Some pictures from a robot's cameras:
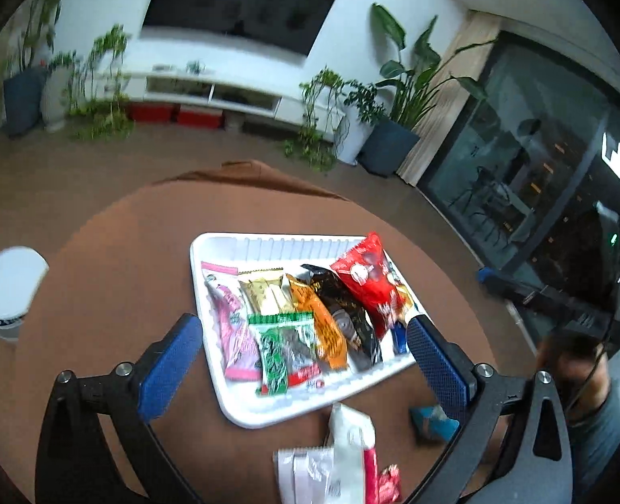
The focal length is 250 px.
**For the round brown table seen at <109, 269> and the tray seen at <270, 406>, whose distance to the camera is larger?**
I'd go with the round brown table.

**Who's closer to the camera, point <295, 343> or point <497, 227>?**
The closer one is point <295, 343>.

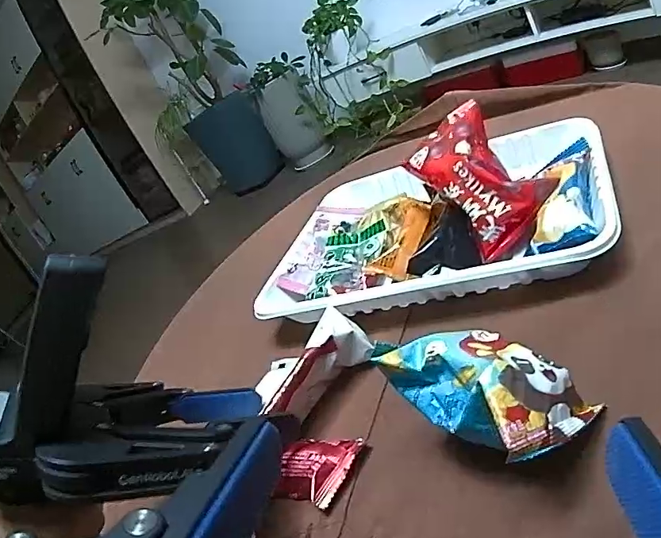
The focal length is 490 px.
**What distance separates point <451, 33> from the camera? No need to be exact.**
About 1979 millimeters.

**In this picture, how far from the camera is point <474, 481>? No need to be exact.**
That's 198 millimeters.

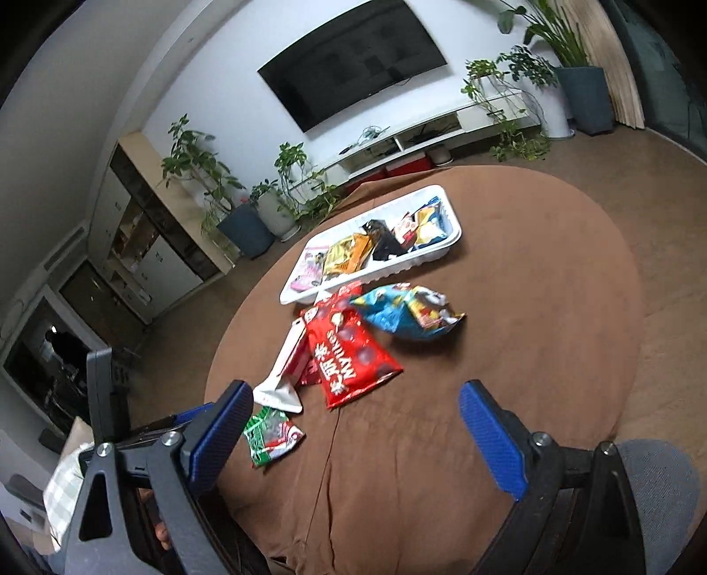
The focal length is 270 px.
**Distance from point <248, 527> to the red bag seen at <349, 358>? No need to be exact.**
Roughly 202 millimeters.

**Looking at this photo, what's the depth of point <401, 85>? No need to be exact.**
The camera is 1571 millimeters from point <401, 85>.

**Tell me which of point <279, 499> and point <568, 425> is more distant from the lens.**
Point <279, 499> is more distant.

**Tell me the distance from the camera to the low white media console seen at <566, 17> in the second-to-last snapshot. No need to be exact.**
I'd say 1670 millimeters.

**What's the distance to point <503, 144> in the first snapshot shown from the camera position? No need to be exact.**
Looks like 2030 millimeters.

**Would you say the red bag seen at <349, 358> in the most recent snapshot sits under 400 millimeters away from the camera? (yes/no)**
yes

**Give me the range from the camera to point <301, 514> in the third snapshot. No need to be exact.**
Looks like 176 millimeters.

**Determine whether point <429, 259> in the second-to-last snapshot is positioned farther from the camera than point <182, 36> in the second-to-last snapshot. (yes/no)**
no

